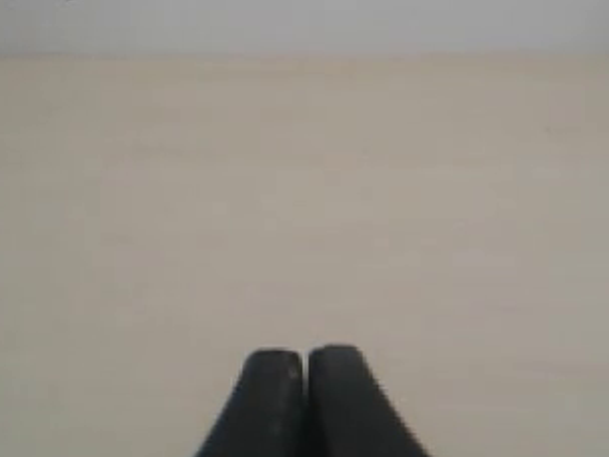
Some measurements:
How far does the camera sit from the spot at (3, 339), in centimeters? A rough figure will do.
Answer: Roughly 42 centimeters.
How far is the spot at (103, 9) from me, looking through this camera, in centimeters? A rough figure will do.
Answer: That's 68 centimeters.
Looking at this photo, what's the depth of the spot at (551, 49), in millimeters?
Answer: 704 millimeters.
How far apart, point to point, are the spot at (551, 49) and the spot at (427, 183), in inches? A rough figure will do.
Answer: Roughly 9 inches.
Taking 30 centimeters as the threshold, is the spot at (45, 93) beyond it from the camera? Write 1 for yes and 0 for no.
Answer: 1
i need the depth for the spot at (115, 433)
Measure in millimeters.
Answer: The camera is 384 millimeters from the spot at (115, 433).
